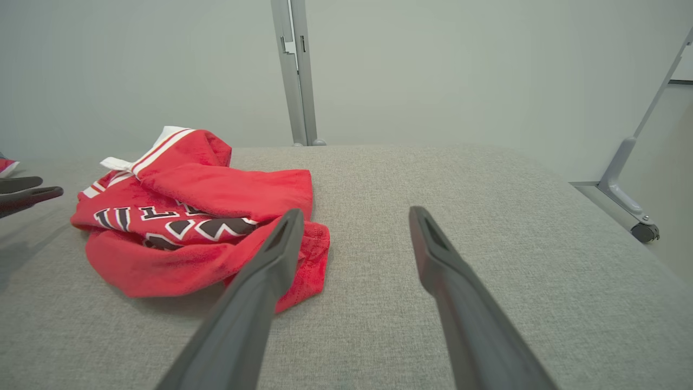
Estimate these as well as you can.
1. Quick one: depth of the spot at (498, 280)? In inches, please. Number only.
8.3
2. Quick one: depth of the spot at (468, 165)? In inches, please. Number only.
14.5
3. Quick one: depth of the garment seen at (200, 206)? In inches, please. Number only.
8.2
4. Quick one: depth of the metal post seen at (291, 71)? In inches, please. Number only.
25.0
5. Quick one: depth of the caster seen at (644, 230)? In inches, please. Number only.
28.5
